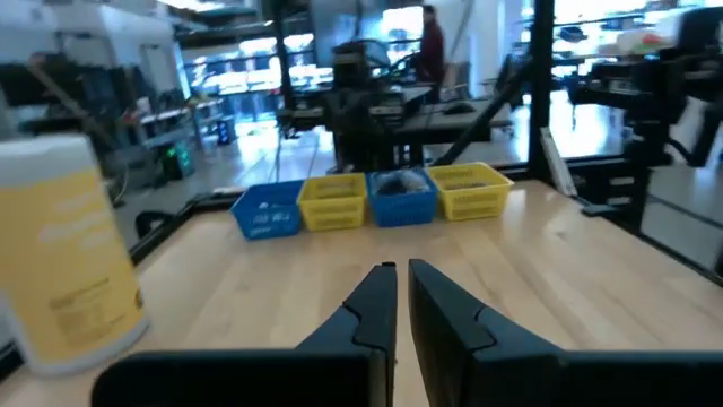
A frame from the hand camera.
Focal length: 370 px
<question>distance camera the blue bin located at (268, 211)
Answer in a sentence.</question>
<answer>It's about 58 centimeters away.</answer>
<question>Along the viewing direction, how far away is the spot at (332, 250)? Tell me briefly.</question>
<answer>Maybe 54 centimeters.</answer>
<question>Let me check the distance from the wooden table located at (261, 284) to the black frame post located at (541, 79). Answer in a sentence.</question>
<answer>I get 61 centimeters.</answer>
<question>Guess how far the spot at (224, 111) is from the lens. Tell me briefly.</question>
<answer>485 centimeters, roughly.</answer>
<question>Straight-line distance, the yellow bin located at (333, 204) to the yellow canister located at (62, 260)? Answer in a sentence.</question>
<answer>I'd say 35 centimeters.</answer>
<question>how much further back is the yellow bin located at (333, 204) compared to the yellow canister located at (62, 260)
Tell me briefly.</question>
<answer>Estimated 27 centimeters.</answer>
<question>Estimate the distance from the camera to the black frame post located at (541, 79). Tell me briefly.</question>
<answer>67 centimeters or so.</answer>
